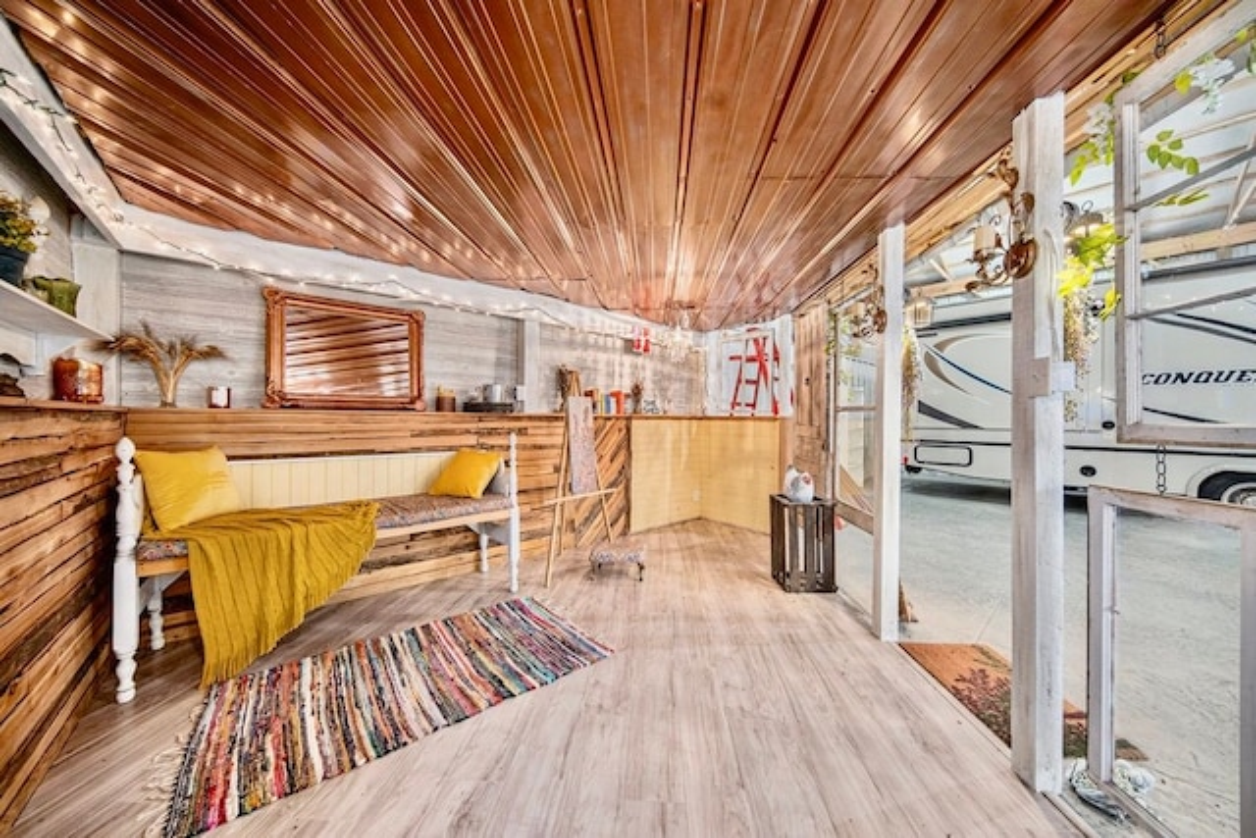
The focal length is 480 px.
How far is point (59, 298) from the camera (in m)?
2.043
